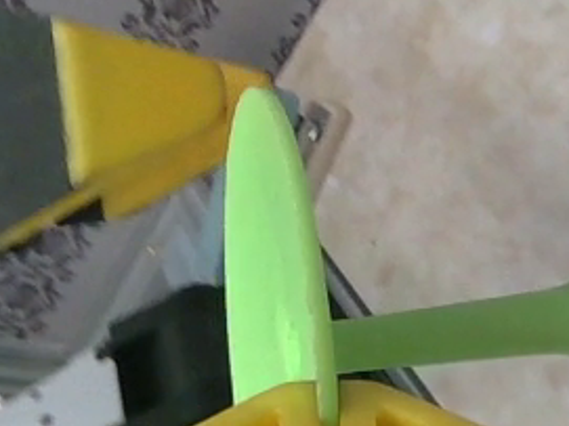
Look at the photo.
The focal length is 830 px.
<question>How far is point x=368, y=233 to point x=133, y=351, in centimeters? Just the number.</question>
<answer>17.6</answer>
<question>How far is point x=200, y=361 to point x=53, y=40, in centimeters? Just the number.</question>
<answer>24.4</answer>
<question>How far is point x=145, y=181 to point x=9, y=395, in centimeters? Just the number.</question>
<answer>58.0</answer>
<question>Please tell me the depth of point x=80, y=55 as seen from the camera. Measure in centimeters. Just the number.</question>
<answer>17.1</answer>
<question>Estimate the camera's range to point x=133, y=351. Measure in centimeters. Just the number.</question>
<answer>40.5</answer>
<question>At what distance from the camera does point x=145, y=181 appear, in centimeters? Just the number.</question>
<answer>24.0</answer>
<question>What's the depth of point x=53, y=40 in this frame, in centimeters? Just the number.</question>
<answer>17.1</answer>
